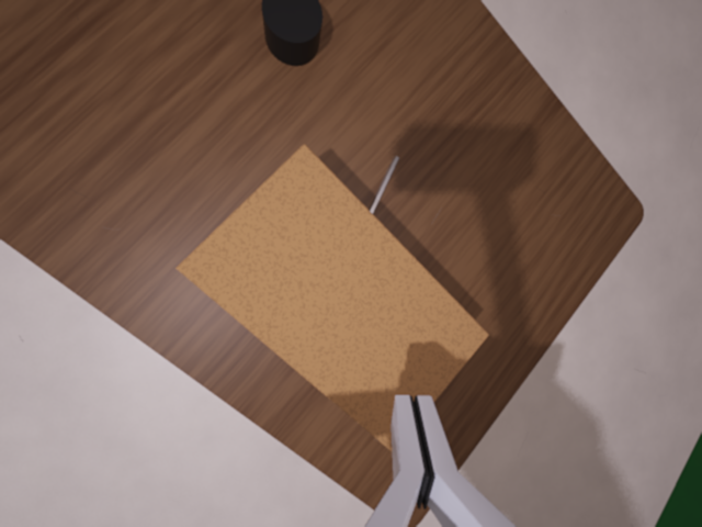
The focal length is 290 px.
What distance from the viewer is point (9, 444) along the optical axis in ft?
0.56

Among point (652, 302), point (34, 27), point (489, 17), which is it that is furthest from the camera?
point (652, 302)

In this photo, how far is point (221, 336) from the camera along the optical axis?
191 mm

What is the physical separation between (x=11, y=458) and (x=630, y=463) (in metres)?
0.48

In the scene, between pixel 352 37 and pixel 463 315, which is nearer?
pixel 463 315

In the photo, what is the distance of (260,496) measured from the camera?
0.662ft

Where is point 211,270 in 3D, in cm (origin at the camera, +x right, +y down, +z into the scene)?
(-6.9, 0.4, 14.4)

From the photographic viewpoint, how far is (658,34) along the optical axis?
26.3 cm

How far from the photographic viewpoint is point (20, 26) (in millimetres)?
164

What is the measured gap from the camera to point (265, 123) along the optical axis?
193mm

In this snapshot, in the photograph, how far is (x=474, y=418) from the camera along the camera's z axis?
0.761 feet

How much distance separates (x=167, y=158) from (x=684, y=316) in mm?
462

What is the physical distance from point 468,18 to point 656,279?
0.935 ft

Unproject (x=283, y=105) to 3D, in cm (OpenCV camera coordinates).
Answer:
(-4.5, -10.6, 19.5)

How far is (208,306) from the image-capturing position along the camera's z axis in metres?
0.19

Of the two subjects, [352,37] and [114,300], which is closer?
[114,300]

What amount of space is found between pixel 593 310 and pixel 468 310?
0.412 ft
